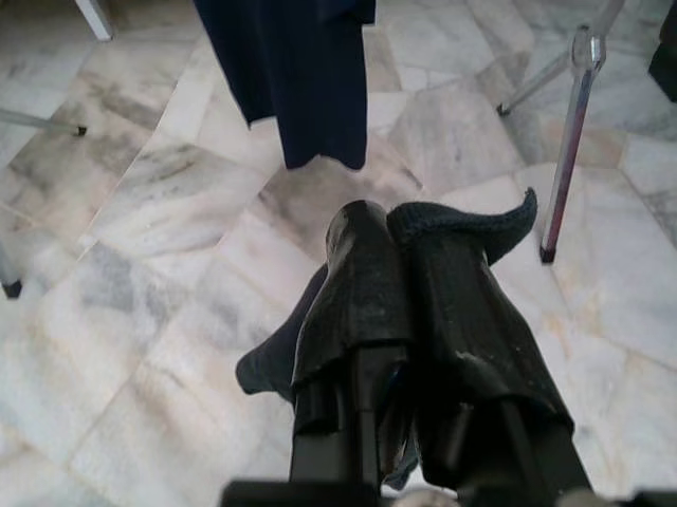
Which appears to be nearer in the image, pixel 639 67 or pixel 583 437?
pixel 583 437

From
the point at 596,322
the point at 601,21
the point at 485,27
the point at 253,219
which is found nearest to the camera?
the point at 601,21

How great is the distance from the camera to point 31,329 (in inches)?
32.50

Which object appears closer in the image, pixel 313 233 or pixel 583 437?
pixel 583 437

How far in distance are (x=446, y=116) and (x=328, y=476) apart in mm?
1040

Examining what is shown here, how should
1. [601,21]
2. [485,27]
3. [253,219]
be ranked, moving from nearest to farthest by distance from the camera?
[601,21], [253,219], [485,27]

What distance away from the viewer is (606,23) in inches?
24.05

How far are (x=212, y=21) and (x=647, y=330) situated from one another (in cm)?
88.7

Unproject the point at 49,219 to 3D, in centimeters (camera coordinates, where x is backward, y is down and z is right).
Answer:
(-94.4, -6.6, -63.9)

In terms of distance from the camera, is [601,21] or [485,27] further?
[485,27]

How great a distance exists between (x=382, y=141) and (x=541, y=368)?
0.95 metres

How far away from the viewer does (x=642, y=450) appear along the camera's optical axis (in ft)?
2.19

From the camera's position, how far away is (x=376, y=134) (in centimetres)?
99.9

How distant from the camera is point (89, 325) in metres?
0.82

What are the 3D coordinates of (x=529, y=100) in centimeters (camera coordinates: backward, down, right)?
(-102.0, -35.3, 45.4)

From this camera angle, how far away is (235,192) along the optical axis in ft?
3.11

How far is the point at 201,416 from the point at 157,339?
17.2 cm

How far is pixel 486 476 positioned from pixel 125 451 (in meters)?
0.80

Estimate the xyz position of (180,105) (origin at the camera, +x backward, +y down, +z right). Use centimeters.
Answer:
(-108.7, -36.5, -40.2)

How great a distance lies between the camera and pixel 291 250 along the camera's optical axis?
0.87 metres

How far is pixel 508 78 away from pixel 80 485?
1214mm

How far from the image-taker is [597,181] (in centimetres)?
90.6

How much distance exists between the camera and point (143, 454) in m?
0.70
